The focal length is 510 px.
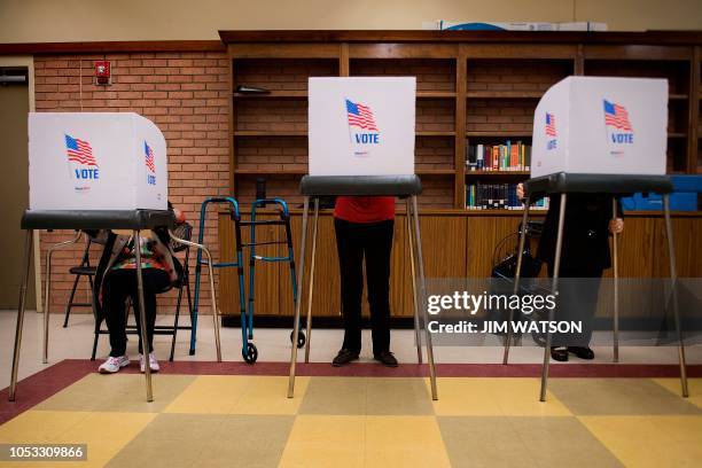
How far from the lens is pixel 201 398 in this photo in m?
2.34

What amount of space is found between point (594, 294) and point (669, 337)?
3.77 ft

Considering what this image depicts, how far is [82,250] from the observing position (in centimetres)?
466

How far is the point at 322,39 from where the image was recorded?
421cm

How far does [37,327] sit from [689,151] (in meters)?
5.57

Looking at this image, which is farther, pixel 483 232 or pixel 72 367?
pixel 483 232

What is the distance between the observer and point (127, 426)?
6.68ft

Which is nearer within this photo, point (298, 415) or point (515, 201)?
point (298, 415)

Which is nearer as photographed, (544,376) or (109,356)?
(544,376)

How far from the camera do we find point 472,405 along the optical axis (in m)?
2.26

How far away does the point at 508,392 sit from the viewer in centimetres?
242

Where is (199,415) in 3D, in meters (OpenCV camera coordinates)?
(-0.64, 0.76, 2.14)

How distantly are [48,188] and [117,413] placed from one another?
3.36 feet

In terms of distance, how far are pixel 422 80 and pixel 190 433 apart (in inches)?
144

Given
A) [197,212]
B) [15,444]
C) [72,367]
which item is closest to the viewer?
[15,444]

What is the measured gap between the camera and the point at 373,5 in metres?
4.57

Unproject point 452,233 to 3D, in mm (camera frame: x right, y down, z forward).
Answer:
(782, -4, 3912)

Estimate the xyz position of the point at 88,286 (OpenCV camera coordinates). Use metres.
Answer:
(-2.41, 0.48, 4.67)

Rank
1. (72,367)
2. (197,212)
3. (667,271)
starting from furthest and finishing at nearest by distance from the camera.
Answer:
(197,212) > (667,271) > (72,367)

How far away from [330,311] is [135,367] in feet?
5.00

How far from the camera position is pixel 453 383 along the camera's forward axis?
255 cm

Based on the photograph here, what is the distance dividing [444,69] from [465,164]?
956 millimetres

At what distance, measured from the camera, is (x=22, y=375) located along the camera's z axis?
2701 millimetres
